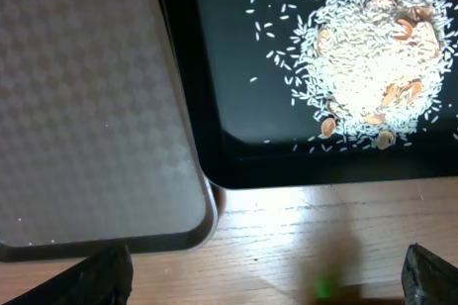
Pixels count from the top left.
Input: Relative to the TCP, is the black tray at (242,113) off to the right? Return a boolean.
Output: false
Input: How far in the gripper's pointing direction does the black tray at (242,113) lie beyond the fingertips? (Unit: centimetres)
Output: around 18.4 cm
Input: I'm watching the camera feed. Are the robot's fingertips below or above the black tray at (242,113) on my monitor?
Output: below
